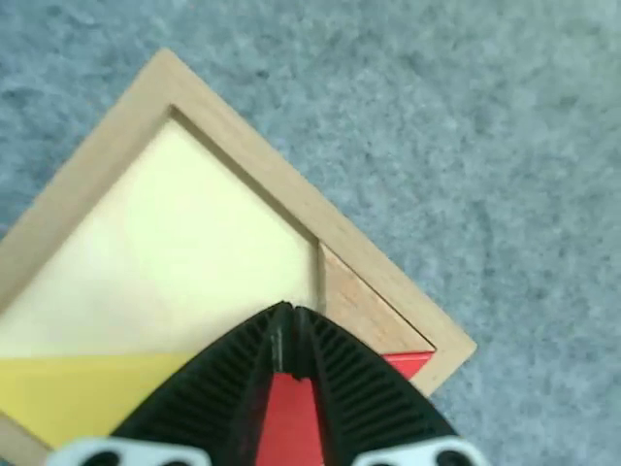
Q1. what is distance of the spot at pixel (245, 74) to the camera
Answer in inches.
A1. ~4.7 in

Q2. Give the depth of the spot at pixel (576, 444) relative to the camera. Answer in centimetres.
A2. ~15.3 cm

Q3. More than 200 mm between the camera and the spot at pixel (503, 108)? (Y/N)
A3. N

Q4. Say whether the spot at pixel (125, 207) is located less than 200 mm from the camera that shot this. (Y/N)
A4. Y

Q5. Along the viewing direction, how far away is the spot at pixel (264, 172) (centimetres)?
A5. ~11.7 cm

